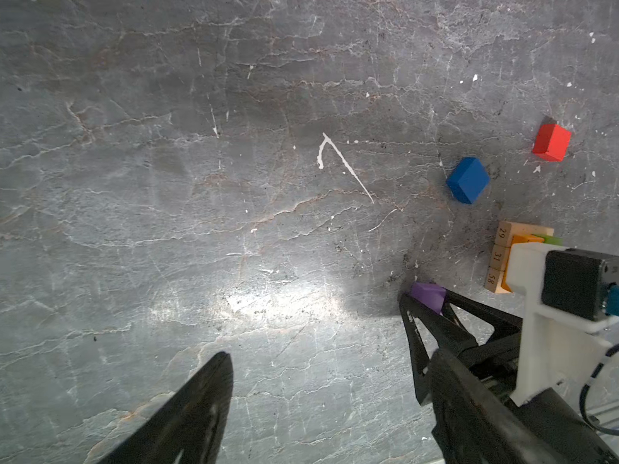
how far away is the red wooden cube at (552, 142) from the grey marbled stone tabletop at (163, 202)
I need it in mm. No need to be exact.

Around 360 millimetres.

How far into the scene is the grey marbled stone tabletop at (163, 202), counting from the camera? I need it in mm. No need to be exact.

Depth: 179 millimetres.

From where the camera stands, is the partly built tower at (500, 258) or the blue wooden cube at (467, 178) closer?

The nearer one is the blue wooden cube.

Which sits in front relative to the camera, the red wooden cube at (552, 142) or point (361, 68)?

The nearer one is point (361, 68).

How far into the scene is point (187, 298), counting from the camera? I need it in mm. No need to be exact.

Somewhere near 199 millimetres.

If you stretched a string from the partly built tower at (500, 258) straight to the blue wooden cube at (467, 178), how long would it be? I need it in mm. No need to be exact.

It comes to 105 millimetres.

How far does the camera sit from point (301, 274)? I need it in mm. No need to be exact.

Somewhere near 218 millimetres.

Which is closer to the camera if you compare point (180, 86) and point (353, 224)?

Going with point (180, 86).

